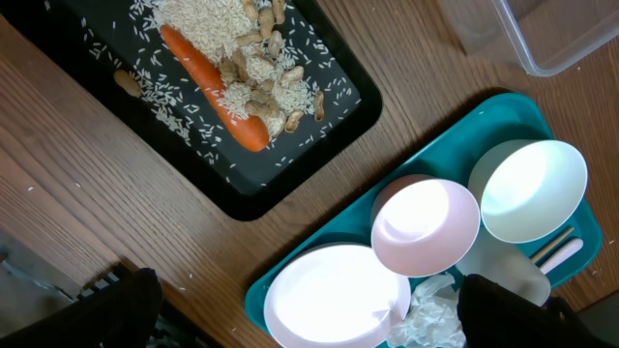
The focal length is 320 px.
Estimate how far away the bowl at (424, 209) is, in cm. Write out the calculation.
Actual size ≈ 11.4 cm
Edge pixels: (372, 226), (479, 226)
Apparent size = 479 - 372 = 107 px
Depth = focal length × actual size / apparent size = 320 × 11.4 / 107 = 34.1 cm
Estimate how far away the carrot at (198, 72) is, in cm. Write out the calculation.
Actual size ≈ 13.4 cm
Edge pixels: (160, 28), (264, 147)
Apparent size = √((264 - 160)² + (147 - 28)²) = 158 px
Depth = focal length × actual size / apparent size = 320 × 13.4 / 158 = 27.1 cm
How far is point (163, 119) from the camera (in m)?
0.302
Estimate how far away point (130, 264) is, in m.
0.363
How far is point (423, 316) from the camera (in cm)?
41.0
